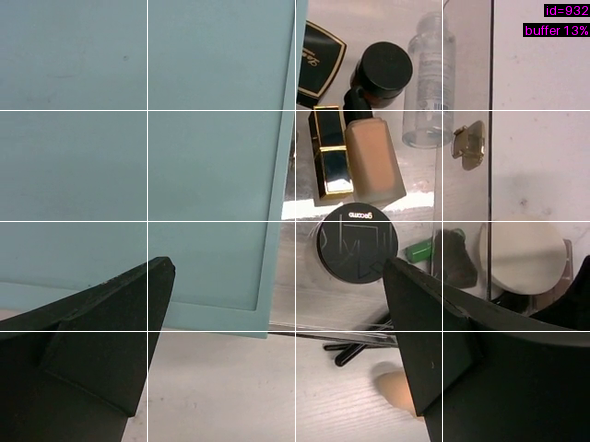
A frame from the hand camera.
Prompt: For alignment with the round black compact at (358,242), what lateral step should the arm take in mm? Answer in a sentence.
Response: Seen from the wrist camera, the round black compact at (358,242) is offset from the fingertips by 52 mm to the right.

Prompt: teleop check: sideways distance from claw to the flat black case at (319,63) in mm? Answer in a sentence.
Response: Relative to the jaws, the side-to-side position of the flat black case at (319,63) is 25 mm to the right.

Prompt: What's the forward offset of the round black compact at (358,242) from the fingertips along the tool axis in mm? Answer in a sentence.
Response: In the gripper's forward direction, the gap from the tips to the round black compact at (358,242) measures 79 mm.

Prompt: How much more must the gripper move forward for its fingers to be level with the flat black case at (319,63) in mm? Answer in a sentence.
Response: To be level with the flat black case at (319,63), the gripper must still advance 216 mm.

